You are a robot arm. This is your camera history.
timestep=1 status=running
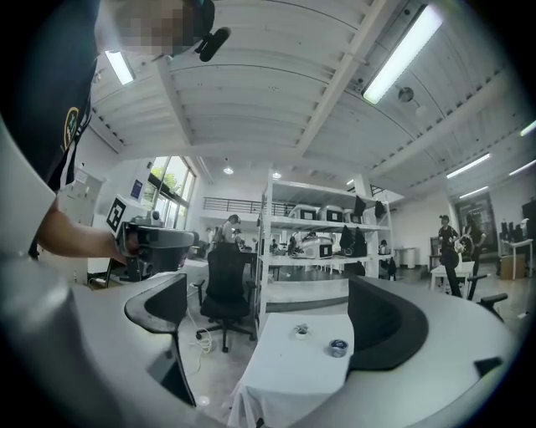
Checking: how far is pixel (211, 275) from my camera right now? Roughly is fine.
roughly 1.4 m
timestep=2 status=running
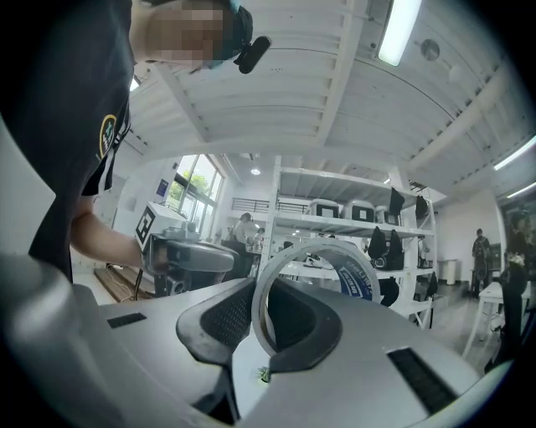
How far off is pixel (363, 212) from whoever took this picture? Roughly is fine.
roughly 1.0 m
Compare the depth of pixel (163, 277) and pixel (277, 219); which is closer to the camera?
pixel (163, 277)
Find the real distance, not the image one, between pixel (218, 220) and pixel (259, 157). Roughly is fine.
roughly 3.5 m
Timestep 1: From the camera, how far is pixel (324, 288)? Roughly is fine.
roughly 1.4 m
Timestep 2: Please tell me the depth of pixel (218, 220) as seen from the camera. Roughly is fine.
roughly 6.0 m
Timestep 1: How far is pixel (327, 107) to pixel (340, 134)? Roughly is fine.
roughly 0.7 m
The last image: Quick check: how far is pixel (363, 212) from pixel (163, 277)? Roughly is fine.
roughly 1.4 m
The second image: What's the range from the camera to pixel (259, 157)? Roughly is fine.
roughly 5.1 m
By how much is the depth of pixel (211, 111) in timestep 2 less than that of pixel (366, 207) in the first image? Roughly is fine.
0.5 m
